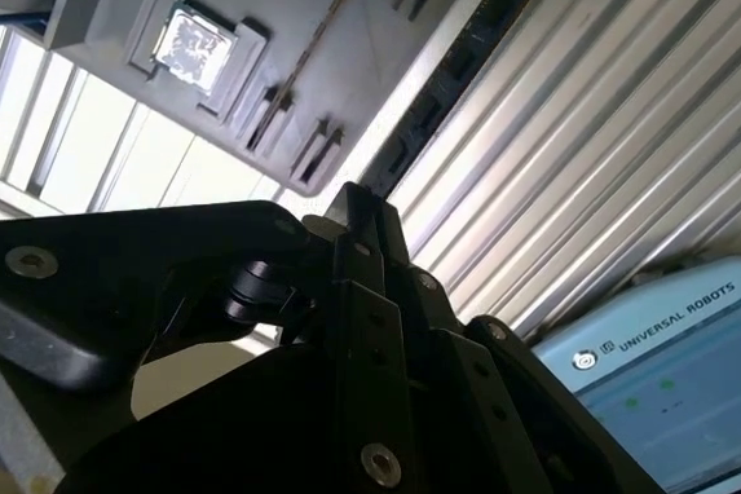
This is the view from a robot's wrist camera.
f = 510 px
**How broad is the small square silver processor chip at (x=195, y=47)? Reply in plain English.**
My estimate is 35 millimeters.

